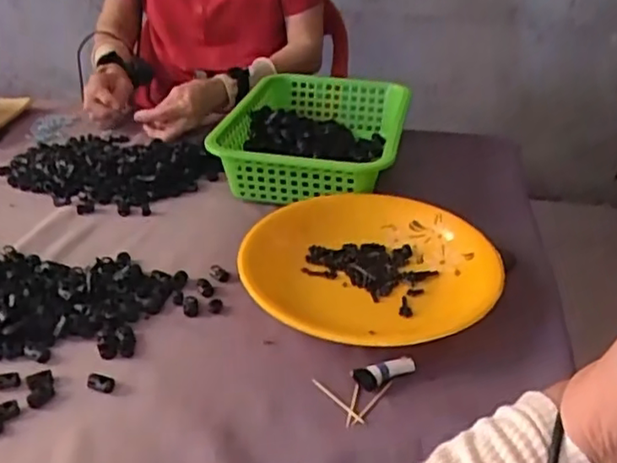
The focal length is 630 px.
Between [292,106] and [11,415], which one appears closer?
[11,415]

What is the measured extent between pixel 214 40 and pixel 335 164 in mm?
570

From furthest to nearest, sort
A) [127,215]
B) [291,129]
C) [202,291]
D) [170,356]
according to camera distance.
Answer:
1. [291,129]
2. [127,215]
3. [202,291]
4. [170,356]

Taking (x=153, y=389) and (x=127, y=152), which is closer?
(x=153, y=389)

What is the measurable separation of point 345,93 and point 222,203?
0.988ft

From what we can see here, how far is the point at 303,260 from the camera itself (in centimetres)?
64.6

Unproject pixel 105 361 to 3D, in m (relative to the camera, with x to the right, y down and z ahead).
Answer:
(-0.169, 0.108, 0.522)

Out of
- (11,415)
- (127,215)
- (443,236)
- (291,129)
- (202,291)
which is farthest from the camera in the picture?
(291,129)

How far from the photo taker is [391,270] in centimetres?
63.7

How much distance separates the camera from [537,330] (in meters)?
0.585

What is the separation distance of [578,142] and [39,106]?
1404 mm

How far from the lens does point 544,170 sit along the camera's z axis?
5.740 feet

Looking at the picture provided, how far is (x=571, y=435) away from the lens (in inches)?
13.27

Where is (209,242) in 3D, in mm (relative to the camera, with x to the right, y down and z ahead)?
(-108, 12, 686)

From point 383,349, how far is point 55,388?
0.266m

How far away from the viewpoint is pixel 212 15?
3.381 ft

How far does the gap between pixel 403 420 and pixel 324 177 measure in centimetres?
31.1

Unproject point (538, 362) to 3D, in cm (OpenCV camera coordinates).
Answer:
(20.7, 11.8, 56.1)

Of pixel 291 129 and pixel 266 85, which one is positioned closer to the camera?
pixel 291 129

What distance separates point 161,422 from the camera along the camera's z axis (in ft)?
1.547

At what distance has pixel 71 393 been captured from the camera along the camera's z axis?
0.496 m

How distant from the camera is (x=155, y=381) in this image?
51.2 centimetres

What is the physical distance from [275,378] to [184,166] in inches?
15.25
